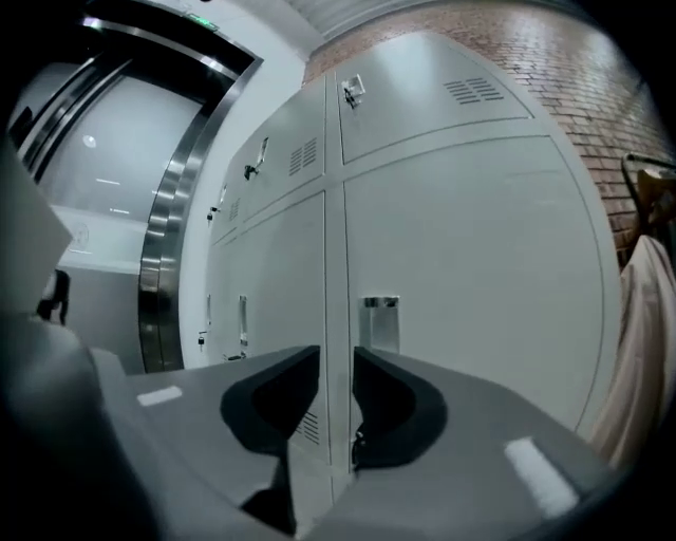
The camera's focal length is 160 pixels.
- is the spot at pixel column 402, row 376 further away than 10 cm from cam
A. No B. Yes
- A. No
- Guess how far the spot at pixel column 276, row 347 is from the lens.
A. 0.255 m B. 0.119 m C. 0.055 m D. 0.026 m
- A. 0.255 m
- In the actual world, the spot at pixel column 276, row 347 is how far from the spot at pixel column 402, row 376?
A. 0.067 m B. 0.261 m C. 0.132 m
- B. 0.261 m
